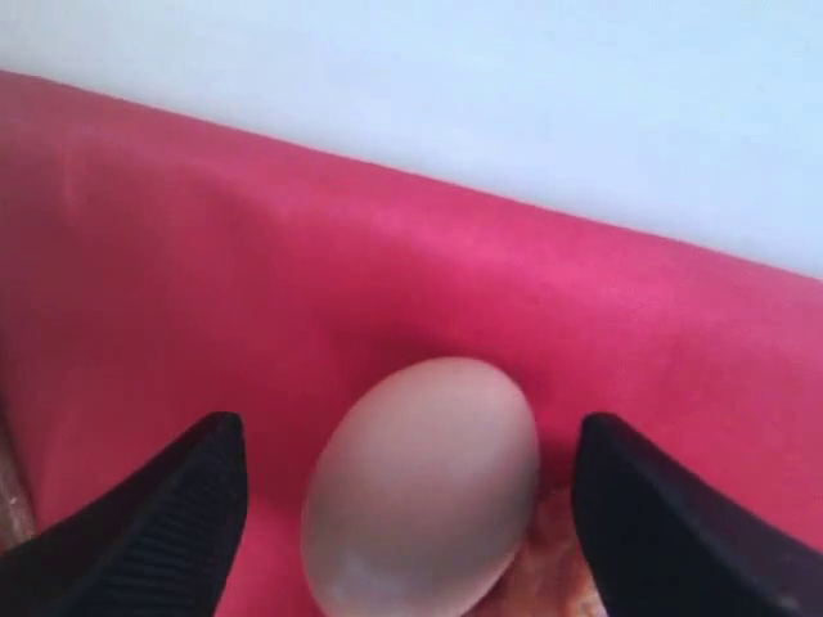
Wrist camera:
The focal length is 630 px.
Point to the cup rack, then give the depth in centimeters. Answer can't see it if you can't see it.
can't see it
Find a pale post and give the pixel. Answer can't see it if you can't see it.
can't see it
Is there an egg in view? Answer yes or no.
Yes
